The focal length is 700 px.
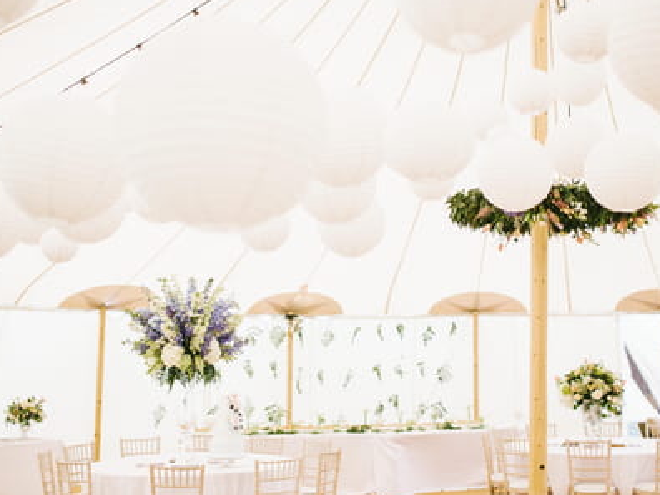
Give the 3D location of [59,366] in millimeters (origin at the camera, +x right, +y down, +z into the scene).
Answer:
(-3657, 1611, 9508)

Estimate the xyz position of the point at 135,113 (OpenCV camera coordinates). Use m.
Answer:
(-0.42, -0.29, 1.53)

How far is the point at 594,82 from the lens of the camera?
416 centimetres

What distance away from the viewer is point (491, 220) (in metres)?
4.99

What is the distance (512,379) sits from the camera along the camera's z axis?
1090 centimetres

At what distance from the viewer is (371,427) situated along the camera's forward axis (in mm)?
9197

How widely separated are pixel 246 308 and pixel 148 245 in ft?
6.49

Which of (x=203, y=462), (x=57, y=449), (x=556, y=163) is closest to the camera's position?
(x=556, y=163)

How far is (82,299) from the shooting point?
29.7ft

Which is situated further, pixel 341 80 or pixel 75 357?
pixel 75 357

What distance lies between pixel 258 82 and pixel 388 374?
9.72m

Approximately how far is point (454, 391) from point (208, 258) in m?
4.58

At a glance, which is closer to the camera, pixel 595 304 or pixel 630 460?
pixel 630 460

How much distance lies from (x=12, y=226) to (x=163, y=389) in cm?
704

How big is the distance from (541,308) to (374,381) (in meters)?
6.00

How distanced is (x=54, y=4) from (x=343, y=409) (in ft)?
25.1

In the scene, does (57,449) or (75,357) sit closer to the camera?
(57,449)

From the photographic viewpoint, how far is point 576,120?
4.19 m

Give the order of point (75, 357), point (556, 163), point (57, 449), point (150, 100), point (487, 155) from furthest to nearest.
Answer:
point (75, 357), point (57, 449), point (556, 163), point (487, 155), point (150, 100)

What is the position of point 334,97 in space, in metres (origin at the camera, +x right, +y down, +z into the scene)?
(0.02, -0.60, 2.83)

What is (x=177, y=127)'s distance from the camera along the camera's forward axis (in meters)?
1.49

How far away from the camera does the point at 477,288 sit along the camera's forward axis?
10.0 m

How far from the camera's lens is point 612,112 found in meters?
7.10
